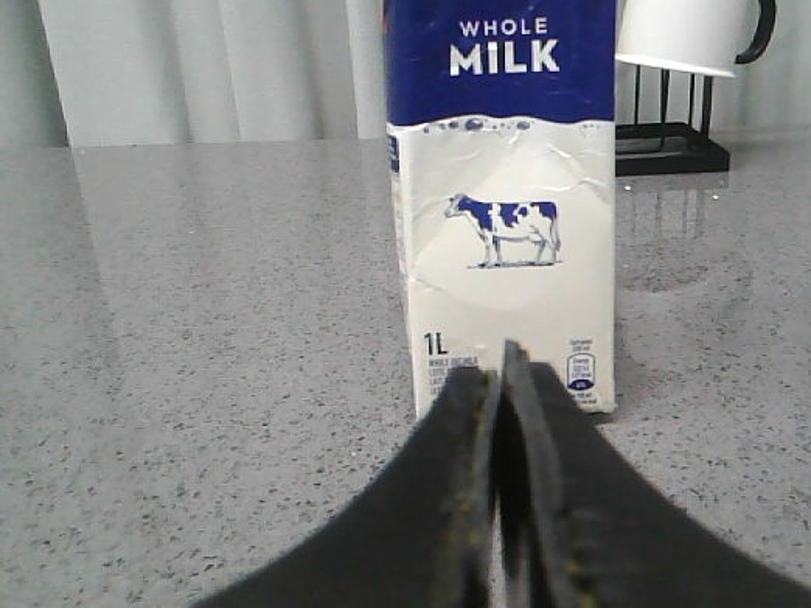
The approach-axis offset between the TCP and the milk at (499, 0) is 155 mm.
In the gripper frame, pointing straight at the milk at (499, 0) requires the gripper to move up.
